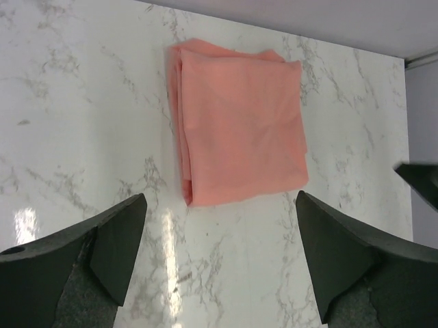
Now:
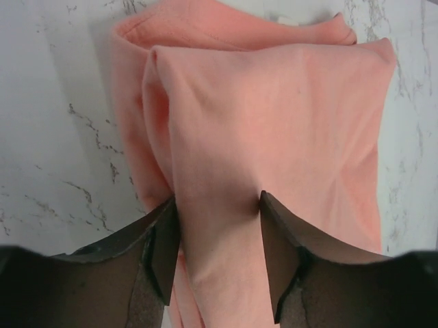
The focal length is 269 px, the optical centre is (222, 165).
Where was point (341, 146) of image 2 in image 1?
[268, 106]
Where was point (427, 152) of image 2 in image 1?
[380, 151]
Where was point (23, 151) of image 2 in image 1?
[140, 78]
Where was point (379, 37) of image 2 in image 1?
[313, 66]
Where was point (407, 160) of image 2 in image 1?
[354, 148]
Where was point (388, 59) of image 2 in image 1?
[295, 69]
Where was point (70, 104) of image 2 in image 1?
[154, 68]
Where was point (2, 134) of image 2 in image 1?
[136, 72]
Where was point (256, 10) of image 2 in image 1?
[227, 47]
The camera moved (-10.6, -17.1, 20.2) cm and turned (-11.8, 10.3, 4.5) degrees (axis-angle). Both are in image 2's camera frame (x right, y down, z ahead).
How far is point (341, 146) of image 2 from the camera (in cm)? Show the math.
Same point in image 1: (268, 106)
Lens distortion: small
With the camera's turn undone = (268, 106) rotated by (11.8, -10.3, -4.5) degrees = (213, 44)
Disparity in x = 213 - 341 = -128 px
Pixels from centre = 213 - 222 = -9 px
Depth = (focal length * move right - pixels from centre * move ahead) / disparity = (269 * (-10.6) - (-9) * 20.2) / (-128) = (-2851.4 - (-181.8)) / (-128) = -2669.6 / (-128) = 20.9 cm
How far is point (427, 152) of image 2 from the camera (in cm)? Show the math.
Same point in image 1: (380, 151)
Lens distortion: small
With the camera's turn undone = (380, 151) rotated by (11.8, -10.3, -4.5) degrees = (321, 87)
Disparity in x = 321 - 427 = -106 px
Pixels from centre = 321 - 222 = 99 px
Depth = (focal length * move right - pixels from centre * move ahead) / disparity = (269 * (-10.6) - 99 * 20.2) / (-106) = (-2851.4 - 1999.8) / (-106) = -4851.2 / (-106) = 45.8 cm
